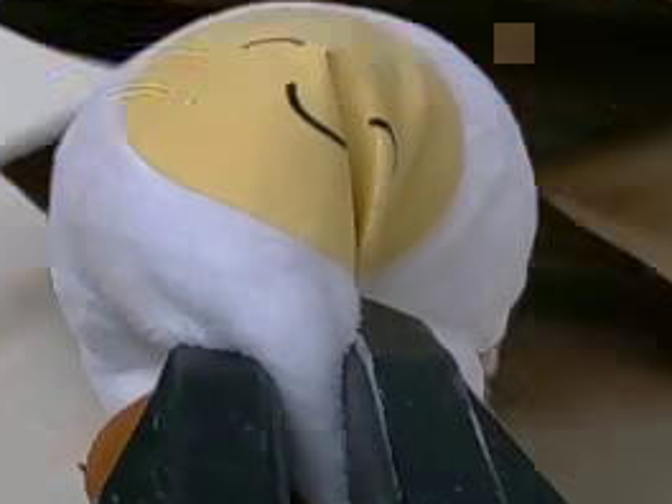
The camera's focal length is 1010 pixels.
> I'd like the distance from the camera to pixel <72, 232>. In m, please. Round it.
The camera is separated from pixel <72, 232> by 0.10m.
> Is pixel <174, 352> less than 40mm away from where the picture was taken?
no
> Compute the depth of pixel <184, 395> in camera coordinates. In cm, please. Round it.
The range from the camera to pixel <184, 395> is 7cm.
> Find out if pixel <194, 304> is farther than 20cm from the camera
no
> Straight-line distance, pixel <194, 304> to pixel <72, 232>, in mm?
The vector from pixel <194, 304> to pixel <72, 232> has a length of 21mm.
